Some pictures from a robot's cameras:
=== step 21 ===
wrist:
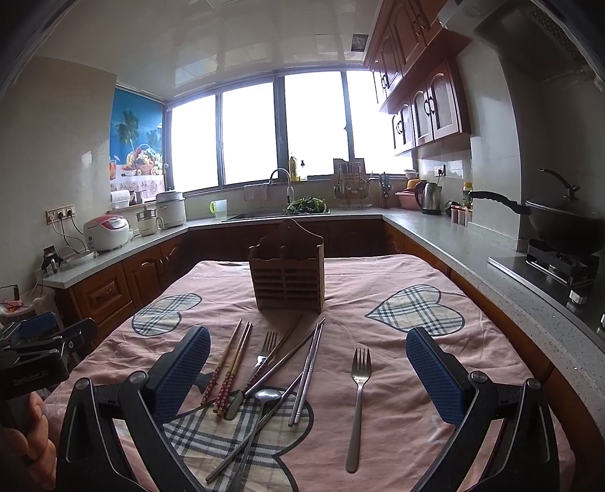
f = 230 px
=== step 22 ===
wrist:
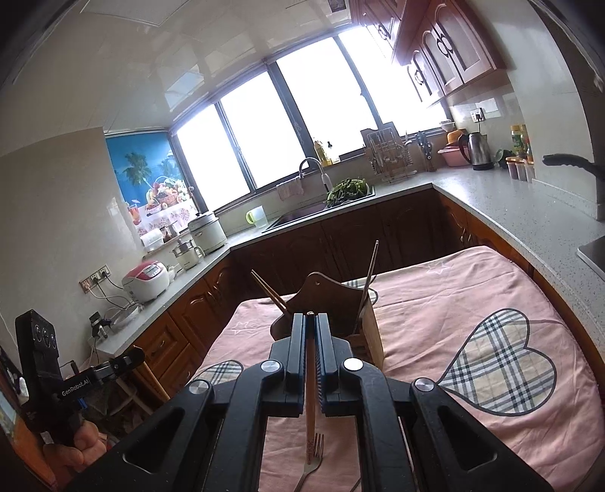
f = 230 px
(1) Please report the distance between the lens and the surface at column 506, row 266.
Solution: 0.384m
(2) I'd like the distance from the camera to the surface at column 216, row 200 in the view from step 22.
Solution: 2.356m
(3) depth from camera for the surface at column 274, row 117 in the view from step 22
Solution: 1.850m
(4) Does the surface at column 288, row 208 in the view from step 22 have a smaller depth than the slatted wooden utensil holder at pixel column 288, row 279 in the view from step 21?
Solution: No
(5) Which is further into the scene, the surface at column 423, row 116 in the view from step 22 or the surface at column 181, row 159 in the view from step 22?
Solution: The surface at column 181, row 159 in the view from step 22
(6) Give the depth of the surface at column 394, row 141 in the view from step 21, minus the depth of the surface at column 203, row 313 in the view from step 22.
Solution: 0.484m
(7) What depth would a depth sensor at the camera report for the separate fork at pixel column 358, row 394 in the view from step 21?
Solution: 0.254m
